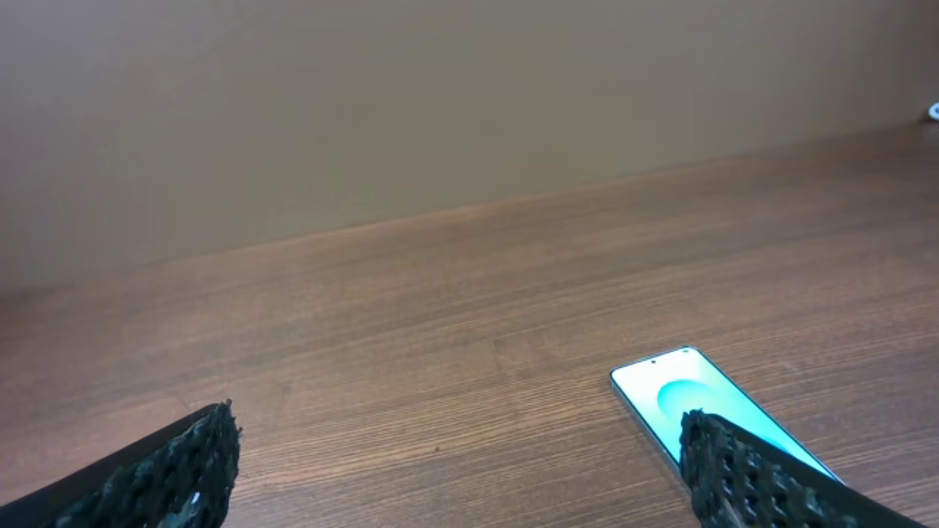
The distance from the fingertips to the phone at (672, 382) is 25.8 cm.
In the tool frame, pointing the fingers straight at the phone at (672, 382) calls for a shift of 13.3 cm right and 13.4 cm down.
